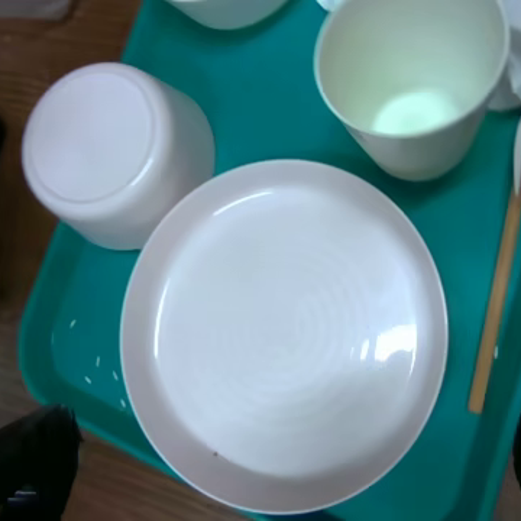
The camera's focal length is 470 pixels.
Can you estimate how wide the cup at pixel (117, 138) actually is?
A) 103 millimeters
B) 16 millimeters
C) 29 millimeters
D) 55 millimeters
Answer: A)
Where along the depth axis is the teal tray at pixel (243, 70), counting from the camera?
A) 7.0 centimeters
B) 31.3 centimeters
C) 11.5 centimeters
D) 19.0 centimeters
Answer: B)
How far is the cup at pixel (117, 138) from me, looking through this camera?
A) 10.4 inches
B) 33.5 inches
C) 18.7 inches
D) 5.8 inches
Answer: A)
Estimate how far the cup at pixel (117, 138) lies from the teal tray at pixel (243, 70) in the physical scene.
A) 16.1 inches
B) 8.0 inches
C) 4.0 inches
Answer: C)
